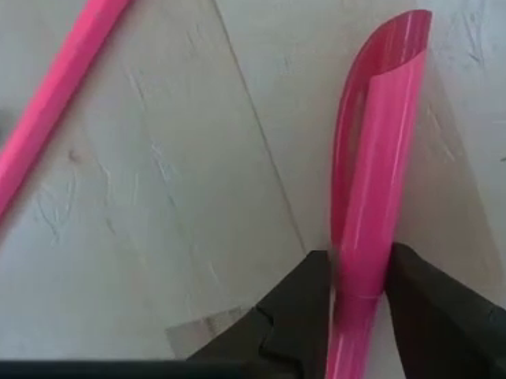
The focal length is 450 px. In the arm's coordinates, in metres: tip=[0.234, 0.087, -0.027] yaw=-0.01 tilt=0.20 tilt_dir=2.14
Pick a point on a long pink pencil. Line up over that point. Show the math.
Long pink pencil: at (37, 142)
Where the gripper would land: (361, 269)
Gap right in the image ≈ -0.073 m
Gap up in the image ≈ 0.030 m
Image right, in the arm's axes = (cos(yaw), sin(yaw)) = (cos(-0.01), sin(-0.01)) = (1.000, -0.010)
Image up, in the arm's axes = (-sin(yaw), cos(yaw)) = (0.010, 1.000)
Move = gap right · image right + gap up · image up = -0.073 · (1.000, -0.010) + 0.030 · (0.010, 1.000) = (-0.073, 0.031) m
Goal = tip + move = (0.234, 0.087) + (-0.073, 0.031) = (0.161, 0.118) m
Length of the move = √((-0.073)² + 0.031²) = 0.079 m
Lined up before the move (within 0.02 m)? 0.079 ≥ 0.02, so no
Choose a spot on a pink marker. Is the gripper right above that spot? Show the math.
Pink marker: at (369, 197)
Where the gripper would land: (361, 269)
Gap right in the image ≈ 0.002 m
Gap up in the image ≈ 0.020 m
Image right, in the arm's axes = (cos(yaw), sin(yaw)) = (cos(-0.01), sin(-0.01)) = (1.000, -0.010)
Image up, in the arm's axes = (-sin(yaw), cos(yaw)) = (0.010, 1.000)
Move = gap right · image right + gap up · image up = 0.002 · (1.000, -0.010) + 0.020 · (0.010, 1.000) = (0.002, 0.020) m
Goal = tip + move = (0.234, 0.087) + (0.002, 0.020) = (0.236, 0.107) m
Length of the move = √(0.002² + 0.020²) = 0.02010 m
Lined up (within 0.02 m)? 0.02010 ≥ 0.02, so no
